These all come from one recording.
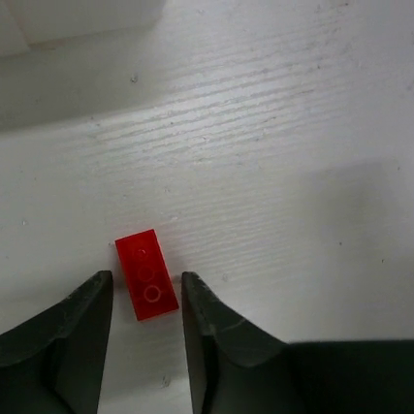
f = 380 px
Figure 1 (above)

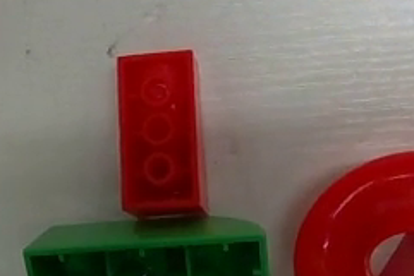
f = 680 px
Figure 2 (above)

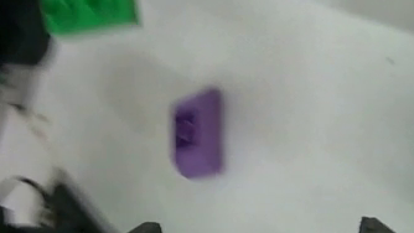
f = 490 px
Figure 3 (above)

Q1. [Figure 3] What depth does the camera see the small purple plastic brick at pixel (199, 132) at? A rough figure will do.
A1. 338 mm

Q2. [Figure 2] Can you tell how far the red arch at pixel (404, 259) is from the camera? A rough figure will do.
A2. 142 mm

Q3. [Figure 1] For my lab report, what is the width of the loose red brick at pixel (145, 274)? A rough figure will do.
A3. 17 mm

